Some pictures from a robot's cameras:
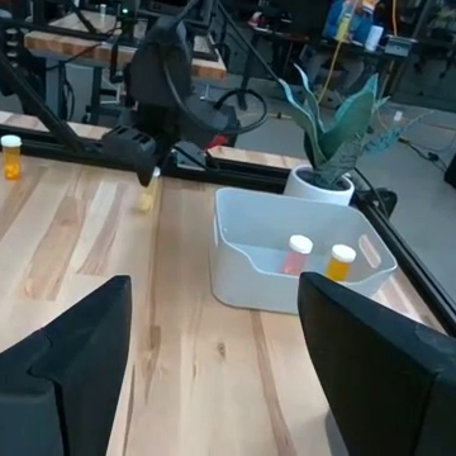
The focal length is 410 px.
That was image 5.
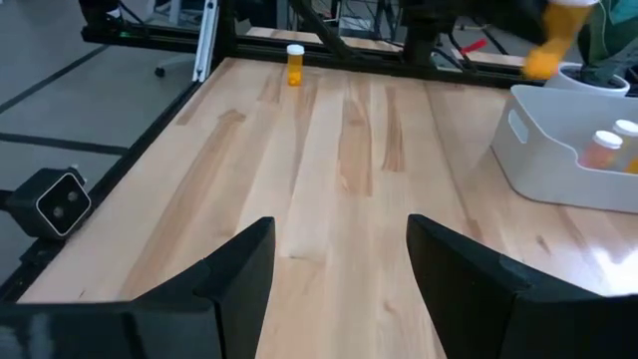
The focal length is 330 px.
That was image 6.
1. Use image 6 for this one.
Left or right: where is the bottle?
right
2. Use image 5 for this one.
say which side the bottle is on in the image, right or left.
right
